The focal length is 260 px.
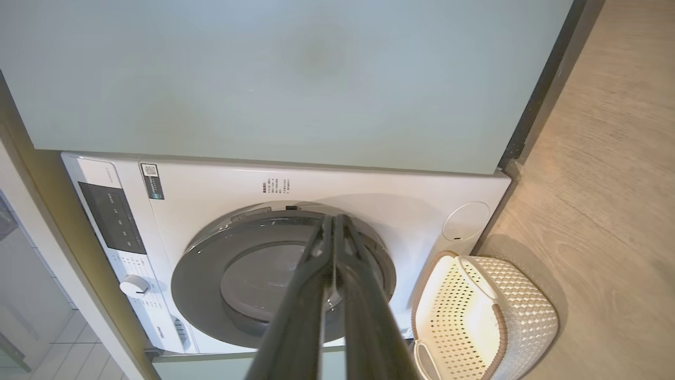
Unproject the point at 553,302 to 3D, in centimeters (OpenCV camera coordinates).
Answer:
(39.2, 20.1, 44.9)

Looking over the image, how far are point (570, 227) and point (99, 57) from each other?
754 mm

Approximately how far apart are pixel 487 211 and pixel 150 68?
65.5cm

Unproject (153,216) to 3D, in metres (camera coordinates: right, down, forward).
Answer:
(-0.321, 0.046, 0.447)

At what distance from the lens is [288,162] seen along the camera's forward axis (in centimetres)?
43.8

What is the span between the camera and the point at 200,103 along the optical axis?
1.187ft

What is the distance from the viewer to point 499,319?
1.292ft

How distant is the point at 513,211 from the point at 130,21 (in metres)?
0.727

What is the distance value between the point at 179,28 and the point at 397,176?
390 millimetres

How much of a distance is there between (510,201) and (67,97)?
79.6 cm

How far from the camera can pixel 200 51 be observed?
1.080 feet

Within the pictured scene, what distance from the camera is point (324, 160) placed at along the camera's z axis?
0.437 metres

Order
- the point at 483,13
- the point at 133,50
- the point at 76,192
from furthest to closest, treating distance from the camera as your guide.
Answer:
the point at 76,192 > the point at 483,13 > the point at 133,50

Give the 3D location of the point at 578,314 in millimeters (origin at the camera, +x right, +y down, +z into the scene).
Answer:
(400, 205, 406)

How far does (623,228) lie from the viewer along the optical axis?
14.00 inches

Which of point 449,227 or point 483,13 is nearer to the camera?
point 483,13

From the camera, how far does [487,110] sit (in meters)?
0.434

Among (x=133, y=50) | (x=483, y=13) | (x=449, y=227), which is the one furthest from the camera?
(x=449, y=227)

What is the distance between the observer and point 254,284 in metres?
0.590

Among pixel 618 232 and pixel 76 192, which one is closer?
pixel 618 232

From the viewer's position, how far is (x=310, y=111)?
1.283 ft

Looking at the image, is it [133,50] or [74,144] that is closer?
[133,50]

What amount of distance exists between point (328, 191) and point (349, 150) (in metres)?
0.087
